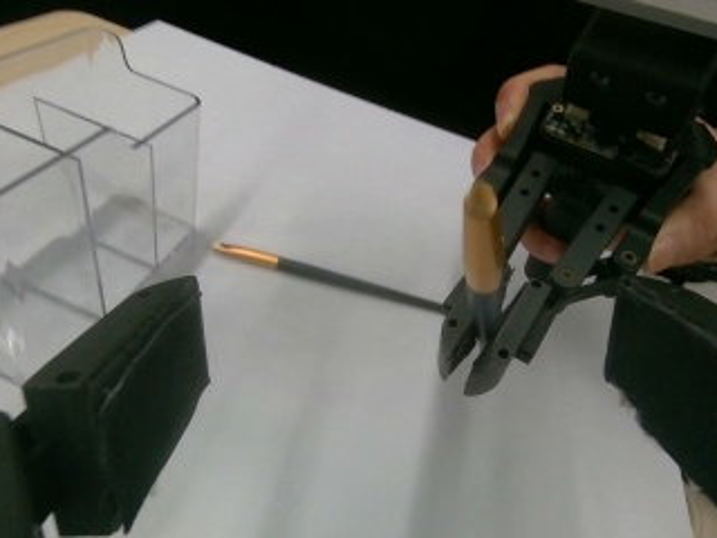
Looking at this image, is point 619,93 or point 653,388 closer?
point 653,388

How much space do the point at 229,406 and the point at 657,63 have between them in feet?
0.690

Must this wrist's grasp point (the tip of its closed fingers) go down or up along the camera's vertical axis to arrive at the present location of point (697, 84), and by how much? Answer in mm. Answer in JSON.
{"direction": "up", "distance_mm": 63}

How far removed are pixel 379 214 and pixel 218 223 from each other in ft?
0.374

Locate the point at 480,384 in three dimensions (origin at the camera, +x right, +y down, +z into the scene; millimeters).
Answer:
(38, 36, 149)

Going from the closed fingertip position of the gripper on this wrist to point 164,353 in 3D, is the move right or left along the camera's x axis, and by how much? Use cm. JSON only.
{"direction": "left", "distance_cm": 3.9}

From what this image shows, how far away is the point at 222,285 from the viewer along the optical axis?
27.1 centimetres

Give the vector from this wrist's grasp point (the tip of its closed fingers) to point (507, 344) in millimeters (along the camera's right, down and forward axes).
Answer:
(35, 15, 33)

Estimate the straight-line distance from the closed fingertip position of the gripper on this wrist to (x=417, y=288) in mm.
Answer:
198

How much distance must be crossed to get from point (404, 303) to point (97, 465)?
245 millimetres

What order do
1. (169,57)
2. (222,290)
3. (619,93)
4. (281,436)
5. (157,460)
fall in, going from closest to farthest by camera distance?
(157,460) < (619,93) < (281,436) < (222,290) < (169,57)

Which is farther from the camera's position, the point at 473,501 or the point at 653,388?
the point at 473,501

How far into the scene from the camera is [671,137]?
0.559ft

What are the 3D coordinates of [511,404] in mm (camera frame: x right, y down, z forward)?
(84, 74, 264)

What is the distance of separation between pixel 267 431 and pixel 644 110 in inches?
7.67

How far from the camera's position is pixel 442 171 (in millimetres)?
416

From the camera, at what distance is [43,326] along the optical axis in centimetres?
19.1

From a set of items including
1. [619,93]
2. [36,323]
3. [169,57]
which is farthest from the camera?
[169,57]

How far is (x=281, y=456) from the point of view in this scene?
0.212 m

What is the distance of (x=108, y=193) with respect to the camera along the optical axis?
195mm

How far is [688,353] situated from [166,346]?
78 mm

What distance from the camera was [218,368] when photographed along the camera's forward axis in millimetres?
234

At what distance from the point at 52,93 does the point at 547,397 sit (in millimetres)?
295

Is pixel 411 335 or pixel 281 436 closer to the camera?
pixel 281 436

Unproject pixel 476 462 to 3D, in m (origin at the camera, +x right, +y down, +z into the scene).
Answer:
(0.057, 0.094, 0.234)

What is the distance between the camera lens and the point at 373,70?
2.449 ft

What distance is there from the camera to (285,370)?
242mm
